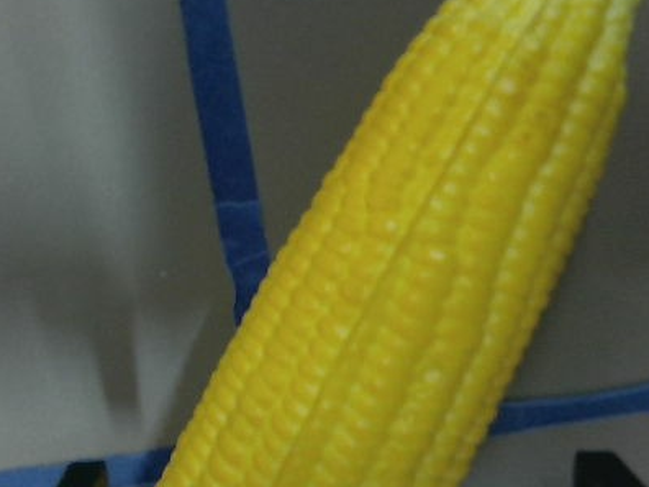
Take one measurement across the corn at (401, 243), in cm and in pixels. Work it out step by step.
Real size: about 4.6 cm
Edge pixels: (314, 198), (539, 316)
Size in the image = sqrt((539 - 314)^2 + (316 - 198)^2) = 254 px
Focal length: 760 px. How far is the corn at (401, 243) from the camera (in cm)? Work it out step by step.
Distance from the camera = focal length * real size / size in the image = 760 * 4.6 / 254 = 13.8 cm
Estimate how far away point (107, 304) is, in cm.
17.4
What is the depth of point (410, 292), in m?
0.130
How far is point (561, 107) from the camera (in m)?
0.128
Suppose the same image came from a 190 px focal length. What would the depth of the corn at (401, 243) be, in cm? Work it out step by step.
Distance from the camera = focal length * real size / size in the image = 190 * 4.6 / 254 = 3.4 cm
